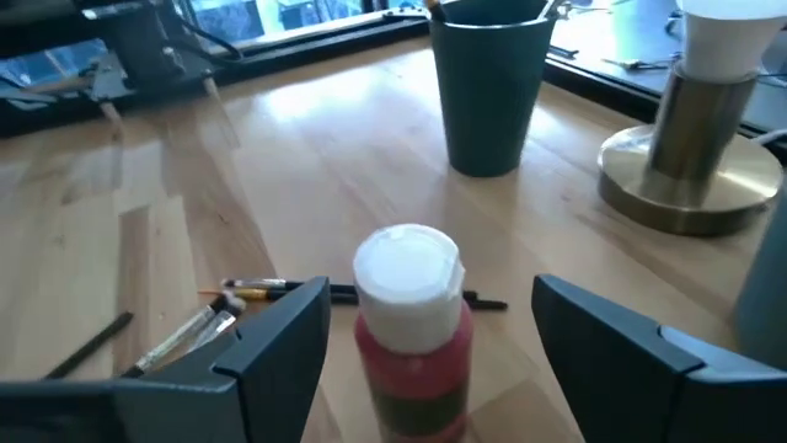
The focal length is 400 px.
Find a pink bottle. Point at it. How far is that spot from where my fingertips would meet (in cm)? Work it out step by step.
Where the fingertips would meet: pixel (440, 289), depth ≈ 10.9 cm
Pink bottle: pixel (413, 324), depth ≈ 9.2 cm
Ahead = object depth - fingertip depth = 9.2 - 10.9 = -1.7 cm
Right of the fingertips ≈ -0.8 cm
Down from the fingertips ≈ 0.5 cm
Total distance = sqrt(ahead^2 + right^2 + down^2) = sqrt((-1.7)^2 + (-0.8)^2 + 0.5^2) = 1.9 cm
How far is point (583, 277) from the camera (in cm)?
21.4
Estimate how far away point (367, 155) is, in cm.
33.0
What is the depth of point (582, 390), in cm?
8.3
